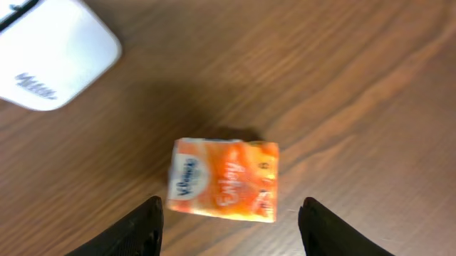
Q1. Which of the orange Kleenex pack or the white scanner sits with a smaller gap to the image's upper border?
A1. the white scanner

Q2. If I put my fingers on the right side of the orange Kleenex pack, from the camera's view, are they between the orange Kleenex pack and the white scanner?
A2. no

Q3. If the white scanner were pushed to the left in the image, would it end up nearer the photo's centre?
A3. no

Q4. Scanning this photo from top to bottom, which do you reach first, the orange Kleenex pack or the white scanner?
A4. the white scanner

